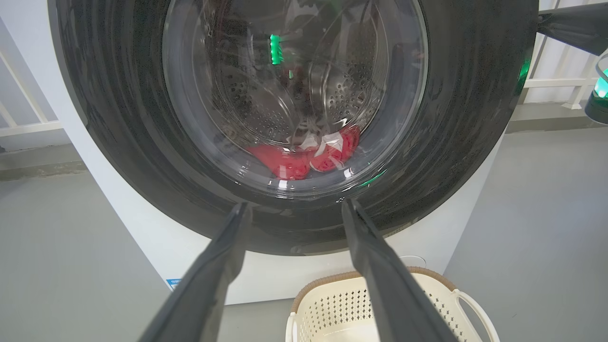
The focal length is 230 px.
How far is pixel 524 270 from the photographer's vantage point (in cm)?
51.9

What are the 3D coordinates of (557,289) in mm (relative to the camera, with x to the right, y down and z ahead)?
(561, 273, 474)

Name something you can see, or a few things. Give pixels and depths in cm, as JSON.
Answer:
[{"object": "clothes", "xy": [294, 162], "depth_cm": 36.4}, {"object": "door", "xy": [474, 119], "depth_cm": 25.1}]

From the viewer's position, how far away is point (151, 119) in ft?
0.835

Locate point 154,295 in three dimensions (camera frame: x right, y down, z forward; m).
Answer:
(-0.354, 0.313, 0.543)

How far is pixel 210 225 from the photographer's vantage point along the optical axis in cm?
31.4

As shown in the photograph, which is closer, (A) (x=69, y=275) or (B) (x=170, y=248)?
(B) (x=170, y=248)

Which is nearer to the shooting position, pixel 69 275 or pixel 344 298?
pixel 344 298

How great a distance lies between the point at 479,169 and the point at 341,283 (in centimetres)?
28.9

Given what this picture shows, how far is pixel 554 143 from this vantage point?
97.7cm

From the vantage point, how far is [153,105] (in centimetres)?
25.0

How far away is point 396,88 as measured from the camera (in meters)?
0.278

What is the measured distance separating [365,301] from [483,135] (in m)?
0.356

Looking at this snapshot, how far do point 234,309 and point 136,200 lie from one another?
1.092 feet

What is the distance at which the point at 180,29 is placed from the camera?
227 mm

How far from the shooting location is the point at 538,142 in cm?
100.2

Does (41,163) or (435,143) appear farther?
(41,163)

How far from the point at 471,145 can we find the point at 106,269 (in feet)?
2.853
